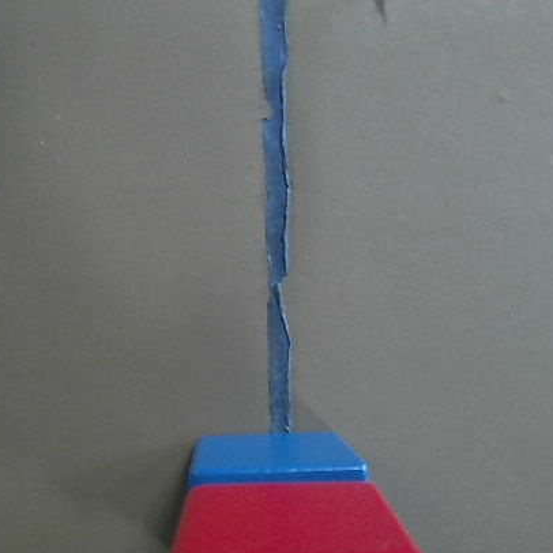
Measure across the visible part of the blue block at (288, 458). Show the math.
Actual size ≈ 5.0 cm
Edge pixels: (191, 463), (359, 455)
Apparent size = √((359 - 191)² + (463 - 455)²) = 168 px
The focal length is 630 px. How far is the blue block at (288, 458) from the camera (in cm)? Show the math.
Distance from the camera = focal length × actual size / apparent size = 630 × 5.0 / 168 = 18.8 cm
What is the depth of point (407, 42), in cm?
22.1
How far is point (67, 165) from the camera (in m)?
0.218
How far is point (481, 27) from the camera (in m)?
0.223
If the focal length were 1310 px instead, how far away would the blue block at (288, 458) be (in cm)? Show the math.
Distance from the camera = focal length × actual size / apparent size = 1310 × 5.0 / 168 = 39.0 cm
